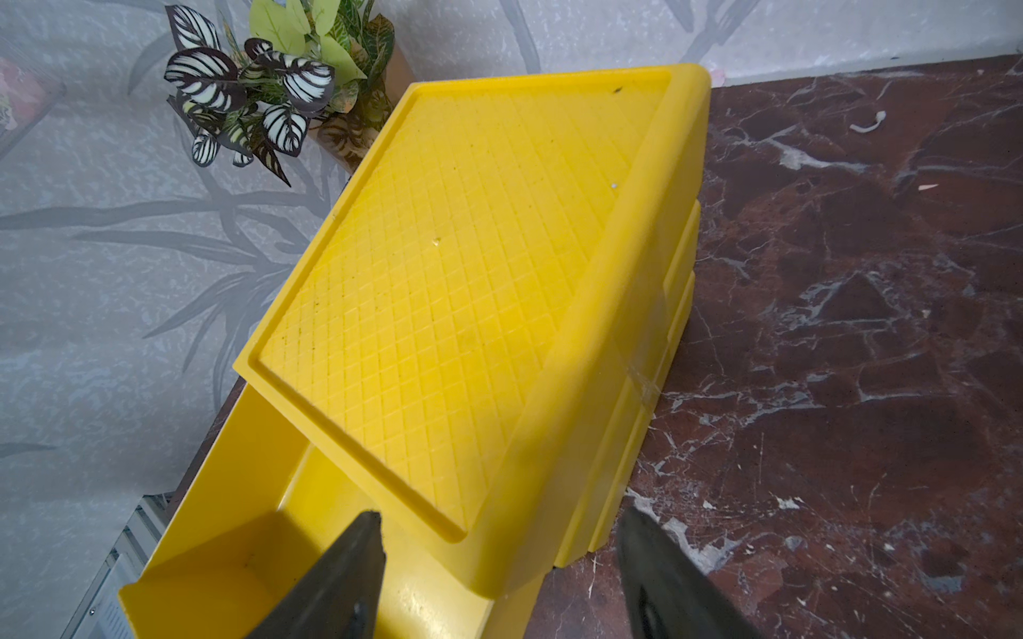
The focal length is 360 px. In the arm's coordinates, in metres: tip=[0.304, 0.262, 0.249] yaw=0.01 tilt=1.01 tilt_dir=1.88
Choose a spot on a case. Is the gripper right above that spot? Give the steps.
Case: pixel (459, 265)
Where the gripper would land: (531, 527)
Gap right in the image ≈ -0.030 m
Gap up in the image ≈ 0.098 m
Image right, in the arm's axes = (cos(yaw), sin(yaw)) = (cos(0.01), sin(0.01)) = (1.000, 0.010)
Image up, in the arm's axes = (-sin(yaw), cos(yaw)) = (-0.010, 1.000)
Move = gap right · image right + gap up · image up = -0.030 · (1.000, 0.010) + 0.098 · (-0.010, 1.000) = (-0.031, 0.098) m
Target = tip + move = (0.304, 0.262) + (-0.031, 0.098) = (0.273, 0.360) m
Distance to move = √((-0.031)² + 0.098²) = 0.103 m
Lined up (within 0.02 m)? 0.103 ≥ 0.02, so no
